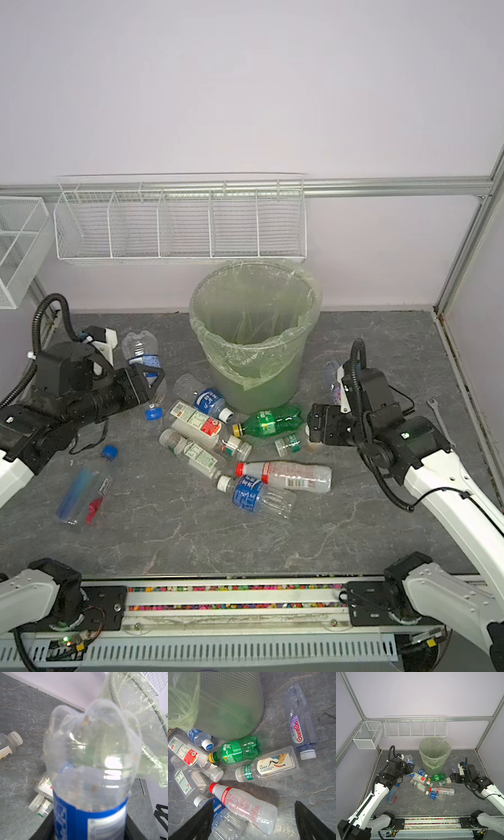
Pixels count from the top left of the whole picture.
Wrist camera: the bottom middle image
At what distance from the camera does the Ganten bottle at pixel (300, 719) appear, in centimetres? 22
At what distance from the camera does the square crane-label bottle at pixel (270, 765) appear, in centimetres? 21
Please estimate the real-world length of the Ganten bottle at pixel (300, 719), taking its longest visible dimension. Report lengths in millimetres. 183
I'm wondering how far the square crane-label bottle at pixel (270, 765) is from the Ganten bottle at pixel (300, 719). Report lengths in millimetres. 122
